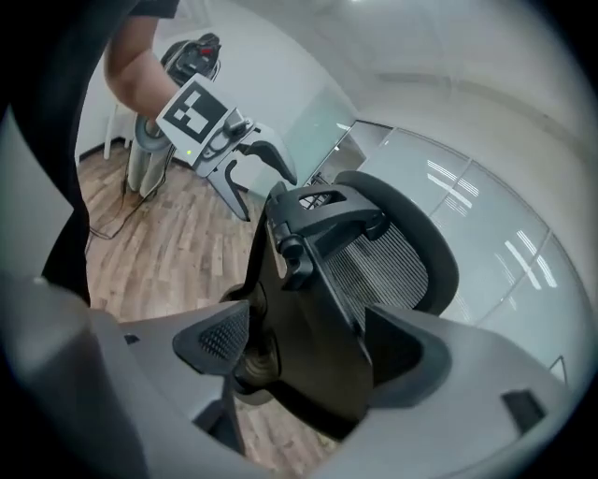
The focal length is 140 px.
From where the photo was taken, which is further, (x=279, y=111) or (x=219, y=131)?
(x=279, y=111)

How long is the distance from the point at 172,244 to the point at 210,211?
2.232ft

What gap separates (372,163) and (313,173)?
3.573ft

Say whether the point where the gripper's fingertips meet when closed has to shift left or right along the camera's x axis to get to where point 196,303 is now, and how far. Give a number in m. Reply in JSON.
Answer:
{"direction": "left", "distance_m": 0.694}

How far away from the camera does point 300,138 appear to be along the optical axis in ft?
6.46

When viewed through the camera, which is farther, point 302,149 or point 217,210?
point 302,149

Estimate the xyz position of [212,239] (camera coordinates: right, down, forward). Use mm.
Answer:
(-859, 20, 1248)

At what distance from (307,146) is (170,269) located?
7.851 feet

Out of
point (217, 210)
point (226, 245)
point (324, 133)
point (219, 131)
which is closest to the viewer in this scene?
point (219, 131)

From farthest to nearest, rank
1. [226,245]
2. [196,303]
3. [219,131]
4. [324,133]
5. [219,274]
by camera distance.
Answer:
1. [324,133]
2. [226,245]
3. [219,274]
4. [196,303]
5. [219,131]

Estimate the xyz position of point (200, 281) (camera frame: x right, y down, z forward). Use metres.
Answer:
(-0.751, 0.323, 0.905)

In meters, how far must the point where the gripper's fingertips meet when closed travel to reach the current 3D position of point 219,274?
1.18

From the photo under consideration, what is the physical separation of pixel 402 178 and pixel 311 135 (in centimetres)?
151.7

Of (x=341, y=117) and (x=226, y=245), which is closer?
(x=226, y=245)

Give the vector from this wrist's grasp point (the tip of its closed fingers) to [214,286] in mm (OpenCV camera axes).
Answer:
(-652, 320, 845)

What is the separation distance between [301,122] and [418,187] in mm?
1835

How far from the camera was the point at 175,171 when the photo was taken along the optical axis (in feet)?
5.02

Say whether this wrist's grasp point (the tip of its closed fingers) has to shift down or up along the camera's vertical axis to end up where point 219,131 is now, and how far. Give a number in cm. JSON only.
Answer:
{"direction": "up", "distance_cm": 18.0}

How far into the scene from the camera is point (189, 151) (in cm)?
12.0

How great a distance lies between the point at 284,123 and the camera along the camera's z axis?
69.15 inches

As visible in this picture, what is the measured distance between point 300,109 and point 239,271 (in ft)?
7.59

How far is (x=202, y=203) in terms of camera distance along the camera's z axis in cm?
149.1

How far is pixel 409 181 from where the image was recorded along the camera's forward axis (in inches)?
47.75

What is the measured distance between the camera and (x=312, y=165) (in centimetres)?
231.1

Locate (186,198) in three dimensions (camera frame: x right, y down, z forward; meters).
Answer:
(-1.333, -0.457, 1.355)

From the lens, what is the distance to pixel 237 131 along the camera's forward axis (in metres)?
0.14

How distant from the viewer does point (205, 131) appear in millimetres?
117
